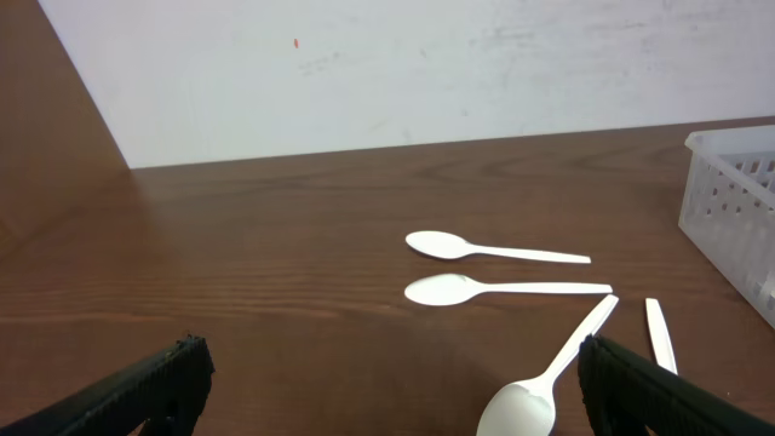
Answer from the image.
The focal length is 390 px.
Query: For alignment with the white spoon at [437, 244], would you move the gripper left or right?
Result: right
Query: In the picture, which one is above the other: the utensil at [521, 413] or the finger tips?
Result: the finger tips
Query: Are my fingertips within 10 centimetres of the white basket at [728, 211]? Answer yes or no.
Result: no
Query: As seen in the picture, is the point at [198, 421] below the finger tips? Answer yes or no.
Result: yes
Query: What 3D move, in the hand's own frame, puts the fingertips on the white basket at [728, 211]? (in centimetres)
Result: right: 25.8 centimetres, down: 5.3 centimetres, forward: 19.9 centimetres
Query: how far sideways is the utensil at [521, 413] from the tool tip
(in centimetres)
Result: right: 8.1 centimetres
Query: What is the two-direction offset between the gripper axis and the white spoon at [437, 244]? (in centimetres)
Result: right: 4.6 centimetres, down: 11.9 centimetres
